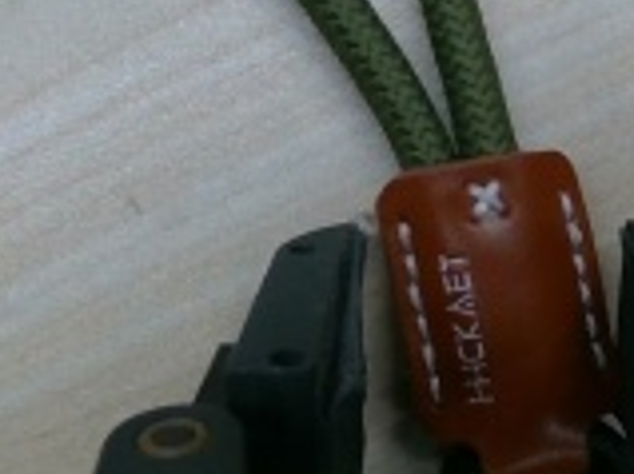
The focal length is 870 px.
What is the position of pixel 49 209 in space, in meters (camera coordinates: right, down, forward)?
(-0.034, -0.004, 0.116)

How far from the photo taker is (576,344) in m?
0.09

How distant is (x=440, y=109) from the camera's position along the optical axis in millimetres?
109

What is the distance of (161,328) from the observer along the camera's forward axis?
0.11 meters

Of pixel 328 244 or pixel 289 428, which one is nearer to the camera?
pixel 289 428

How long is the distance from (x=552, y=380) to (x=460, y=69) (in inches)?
1.51

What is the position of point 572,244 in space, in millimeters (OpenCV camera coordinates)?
(29, 1, 96)

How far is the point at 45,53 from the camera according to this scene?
115mm

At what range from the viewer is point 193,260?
11.4cm

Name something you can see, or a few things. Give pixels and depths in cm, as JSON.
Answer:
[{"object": "keychain", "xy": [484, 324], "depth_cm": 9.7}]

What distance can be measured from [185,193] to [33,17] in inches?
1.17

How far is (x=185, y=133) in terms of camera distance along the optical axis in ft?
0.37

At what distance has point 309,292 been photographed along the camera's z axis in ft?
0.26

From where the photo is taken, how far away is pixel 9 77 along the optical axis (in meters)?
0.12

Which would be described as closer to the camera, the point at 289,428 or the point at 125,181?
the point at 289,428

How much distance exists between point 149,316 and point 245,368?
0.05 metres

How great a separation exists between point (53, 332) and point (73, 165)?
0.02 metres
